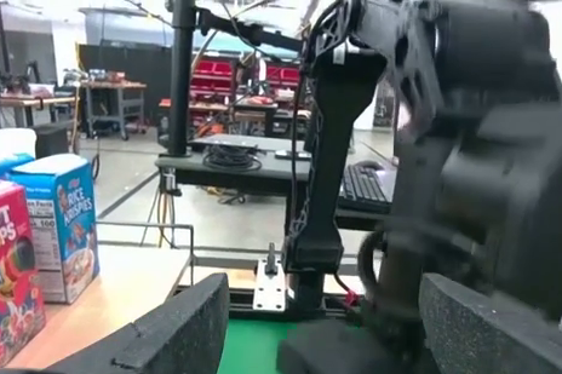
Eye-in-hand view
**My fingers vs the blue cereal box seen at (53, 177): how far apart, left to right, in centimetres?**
20.7 cm to the left, more or less.

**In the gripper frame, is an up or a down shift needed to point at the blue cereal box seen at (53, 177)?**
Move the gripper down.

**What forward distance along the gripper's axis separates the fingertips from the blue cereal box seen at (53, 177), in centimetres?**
It's 21.8 cm.

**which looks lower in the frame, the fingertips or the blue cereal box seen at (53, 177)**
In the frame, the fingertips appear lower than the blue cereal box seen at (53, 177).

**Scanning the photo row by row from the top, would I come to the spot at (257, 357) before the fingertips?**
No.

